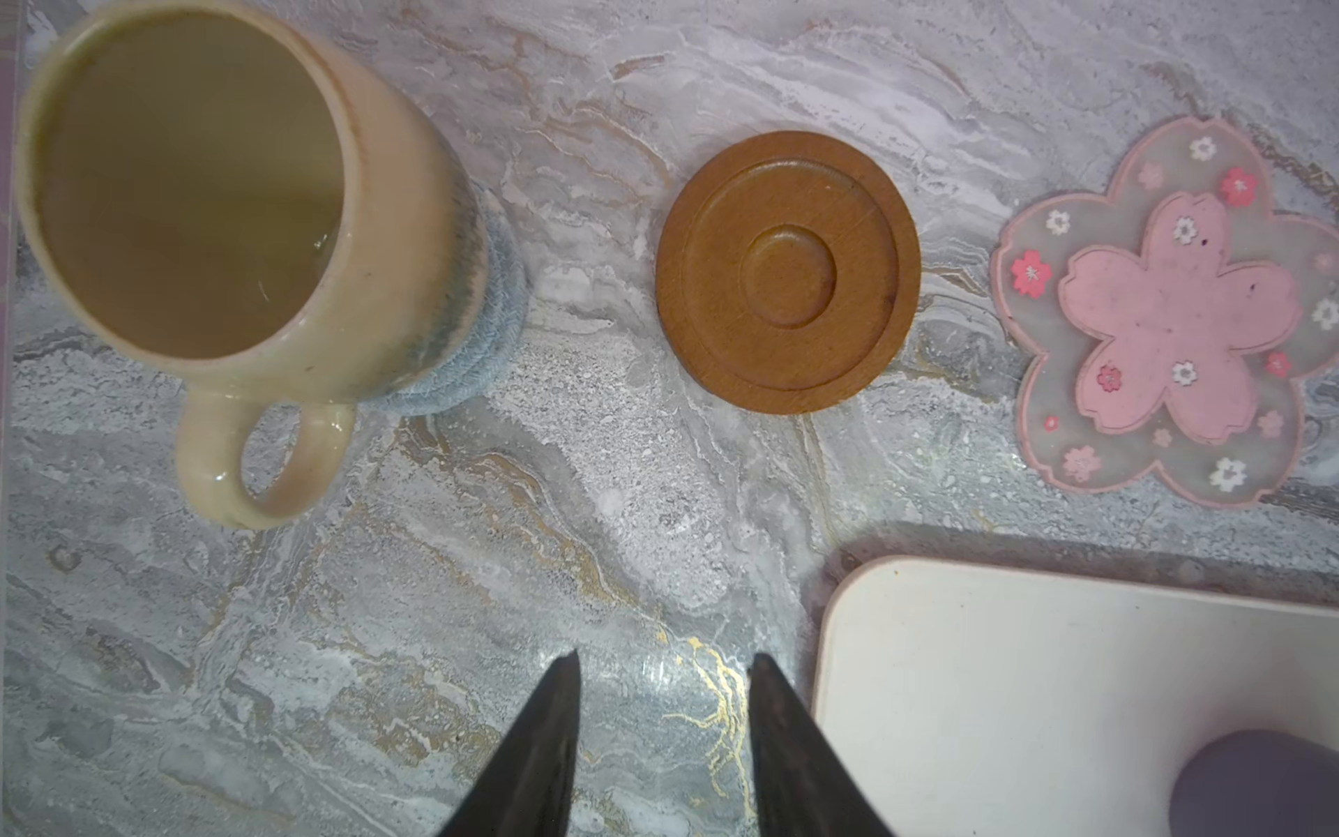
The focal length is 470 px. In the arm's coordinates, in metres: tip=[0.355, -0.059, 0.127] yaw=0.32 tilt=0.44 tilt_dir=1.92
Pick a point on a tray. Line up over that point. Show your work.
Tray: pixel (1015, 689)
Where the gripper would land: (662, 526)
Offset right in the image ≈ 0.156 m
Offset up in the image ≈ -0.066 m
Image right, in the arm's axes = (cos(yaw), sin(yaw)) = (cos(0.32), sin(0.32)) = (0.949, 0.315)
Image up, in the arm's axes = (-sin(yaw), cos(yaw)) = (-0.315, 0.949)
Move = offset right * image right + offset up * image up = 0.156 * (0.949, 0.315) + (-0.066) * (-0.315, 0.949) = (0.169, -0.013) m
New position = tip + move = (0.355, -0.059) + (0.169, -0.013) = (0.524, -0.072) m
Distance to move = sqrt(0.169^2 + (-0.013)^2) = 0.169 m
Lined up before moving (within 0.02 m)? 0.169 >= 0.02, so no
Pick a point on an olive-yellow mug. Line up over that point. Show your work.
Olive-yellow mug: pixel (196, 189)
Where the gripper would land: (662, 526)
Offset right in the image ≈ -0.143 m
Offset up in the image ≈ 0.114 m
Image right, in the arm's axes = (cos(yaw), sin(yaw)) = (cos(0.32), sin(0.32)) = (0.949, 0.315)
Image up, in the arm's axes = (-sin(yaw), cos(yaw)) = (-0.315, 0.949)
Move = offset right * image right + offset up * image up = -0.143 * (0.949, 0.315) + 0.114 * (-0.315, 0.949) = (-0.172, 0.063) m
New position = tip + move = (0.355, -0.059) + (-0.172, 0.063) = (0.183, 0.004) m
Distance to move = sqrt((-0.172)^2 + 0.063^2) = 0.183 m
Lined up before moving (within 0.02 m)? 0.183 >= 0.02, so no
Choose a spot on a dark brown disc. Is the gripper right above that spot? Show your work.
Dark brown disc: pixel (789, 273)
Where the gripper would land: (662, 526)
Offset right in the image ≈ 0.053 m
Offset up in the image ≈ 0.103 m
Image right, in the arm's axes = (cos(yaw), sin(yaw)) = (cos(0.32), sin(0.32)) = (0.949, 0.315)
Image up, in the arm's axes = (-sin(yaw), cos(yaw)) = (-0.315, 0.949)
Move = offset right * image right + offset up * image up = 0.053 * (0.949, 0.315) + 0.103 * (-0.315, 0.949) = (0.018, 0.114) m
New position = tip + move = (0.355, -0.059) + (0.018, 0.114) = (0.373, 0.055) m
Distance to move = sqrt(0.018^2 + 0.114^2) = 0.115 m
Lined up (within 0.02 m)? 0.115 >= 0.02, so no
